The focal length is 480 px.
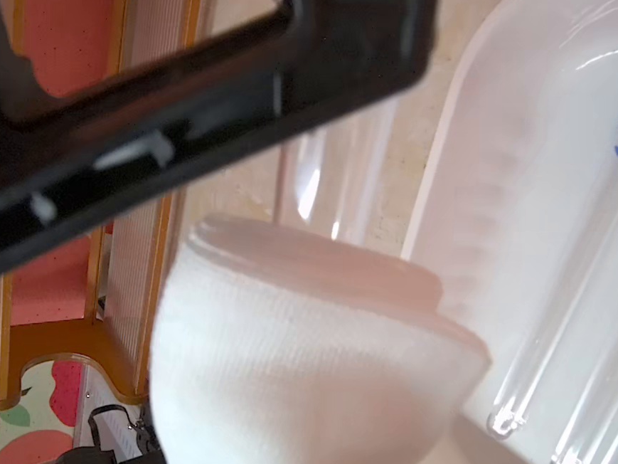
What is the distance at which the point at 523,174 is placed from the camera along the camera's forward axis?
0.254 m

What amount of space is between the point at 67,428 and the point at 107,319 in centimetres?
25.6

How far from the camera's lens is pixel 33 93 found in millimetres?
66

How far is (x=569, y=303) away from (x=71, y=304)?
63.7 centimetres

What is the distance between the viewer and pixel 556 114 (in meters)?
0.242

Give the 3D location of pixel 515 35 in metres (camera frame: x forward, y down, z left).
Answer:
(0.208, -0.073, -0.083)

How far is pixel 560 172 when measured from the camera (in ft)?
0.788

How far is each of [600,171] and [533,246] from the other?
4.2 cm

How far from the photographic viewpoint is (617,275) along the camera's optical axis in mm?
222

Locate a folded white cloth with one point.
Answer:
(294, 384)

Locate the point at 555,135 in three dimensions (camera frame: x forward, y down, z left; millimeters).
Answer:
(243, -41, -117)

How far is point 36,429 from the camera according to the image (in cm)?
71.7

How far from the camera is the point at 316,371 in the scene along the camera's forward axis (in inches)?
3.14

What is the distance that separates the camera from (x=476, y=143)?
0.749 feet

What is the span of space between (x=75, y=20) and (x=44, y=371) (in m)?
0.464
